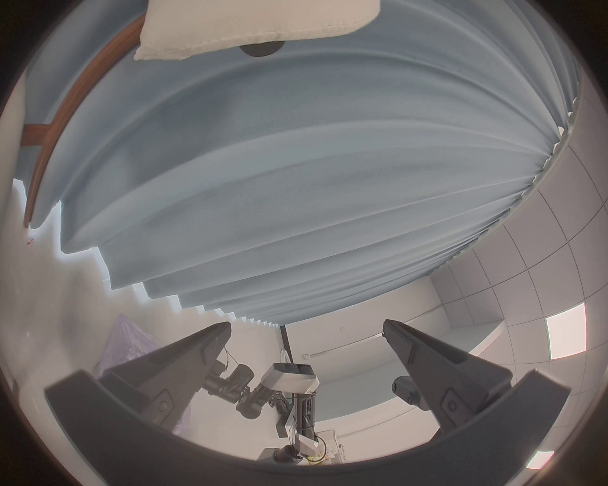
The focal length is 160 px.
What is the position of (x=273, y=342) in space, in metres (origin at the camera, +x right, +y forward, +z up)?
(-0.391, 1.928, -1.304)

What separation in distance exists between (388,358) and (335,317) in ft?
3.531

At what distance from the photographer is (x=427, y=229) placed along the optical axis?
2.146 feet

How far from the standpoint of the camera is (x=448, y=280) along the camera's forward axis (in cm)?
207.4

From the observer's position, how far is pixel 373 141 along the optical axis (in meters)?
0.265

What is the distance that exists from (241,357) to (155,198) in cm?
131.1

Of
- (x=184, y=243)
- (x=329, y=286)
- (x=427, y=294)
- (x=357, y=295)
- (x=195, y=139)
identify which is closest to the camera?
(x=195, y=139)

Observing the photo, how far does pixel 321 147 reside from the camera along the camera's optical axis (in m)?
0.257

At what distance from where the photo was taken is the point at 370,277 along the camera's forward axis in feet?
3.503

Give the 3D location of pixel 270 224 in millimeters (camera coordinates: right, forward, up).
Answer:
(-68, 335, 37)

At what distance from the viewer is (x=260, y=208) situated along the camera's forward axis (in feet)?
1.076

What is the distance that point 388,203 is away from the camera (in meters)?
0.350

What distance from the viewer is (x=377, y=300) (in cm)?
247.3

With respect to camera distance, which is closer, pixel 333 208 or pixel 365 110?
pixel 365 110

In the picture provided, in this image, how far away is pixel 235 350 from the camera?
104.2 centimetres

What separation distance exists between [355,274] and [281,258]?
1.851 ft

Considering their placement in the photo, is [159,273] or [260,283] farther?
[260,283]

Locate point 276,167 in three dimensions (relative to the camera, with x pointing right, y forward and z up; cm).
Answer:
(-5.4, 30.8, 15.0)

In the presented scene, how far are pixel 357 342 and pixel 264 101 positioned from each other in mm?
2825

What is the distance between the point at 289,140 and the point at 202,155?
116mm

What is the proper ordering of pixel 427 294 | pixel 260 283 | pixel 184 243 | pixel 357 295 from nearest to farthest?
1. pixel 184 243
2. pixel 260 283
3. pixel 357 295
4. pixel 427 294

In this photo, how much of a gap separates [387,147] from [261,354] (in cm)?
186.2

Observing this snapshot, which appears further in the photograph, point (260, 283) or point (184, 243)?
point (260, 283)
